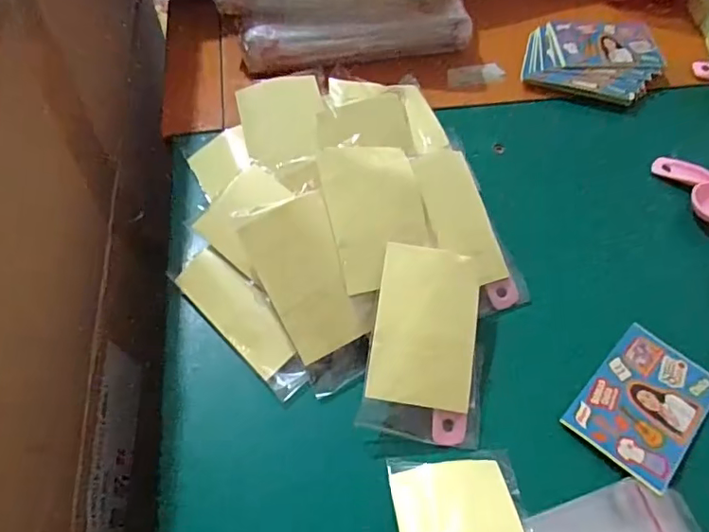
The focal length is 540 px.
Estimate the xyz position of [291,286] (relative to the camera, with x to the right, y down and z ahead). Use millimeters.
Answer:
(-38, 12, 325)

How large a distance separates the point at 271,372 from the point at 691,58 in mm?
471

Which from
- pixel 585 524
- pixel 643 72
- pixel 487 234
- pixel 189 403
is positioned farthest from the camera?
pixel 643 72

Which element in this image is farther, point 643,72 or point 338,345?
point 643,72

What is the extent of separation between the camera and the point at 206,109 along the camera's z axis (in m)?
0.443

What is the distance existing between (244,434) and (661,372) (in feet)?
0.834

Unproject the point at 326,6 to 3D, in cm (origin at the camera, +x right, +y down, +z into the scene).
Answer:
(-2.3, -21.5, 44.4)

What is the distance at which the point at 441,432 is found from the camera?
0.994ft

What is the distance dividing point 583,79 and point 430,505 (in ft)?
1.199

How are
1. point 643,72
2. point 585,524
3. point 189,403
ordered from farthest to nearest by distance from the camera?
1. point 643,72
2. point 189,403
3. point 585,524

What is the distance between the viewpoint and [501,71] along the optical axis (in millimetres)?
465

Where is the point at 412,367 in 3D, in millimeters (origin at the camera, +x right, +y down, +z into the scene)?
(33, 58, 305)

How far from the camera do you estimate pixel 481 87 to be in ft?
1.517

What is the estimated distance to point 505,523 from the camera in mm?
265

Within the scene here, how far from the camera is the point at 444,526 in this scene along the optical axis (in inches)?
10.48

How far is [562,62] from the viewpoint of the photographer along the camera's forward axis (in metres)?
0.458

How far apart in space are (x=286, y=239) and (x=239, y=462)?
130 millimetres

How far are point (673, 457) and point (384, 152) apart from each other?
24.4cm

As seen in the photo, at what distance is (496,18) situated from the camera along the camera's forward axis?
502 millimetres

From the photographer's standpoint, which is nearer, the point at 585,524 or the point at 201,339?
the point at 585,524

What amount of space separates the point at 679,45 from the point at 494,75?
191mm

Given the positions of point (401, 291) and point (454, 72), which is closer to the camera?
point (401, 291)

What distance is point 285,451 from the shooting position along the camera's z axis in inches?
12.00
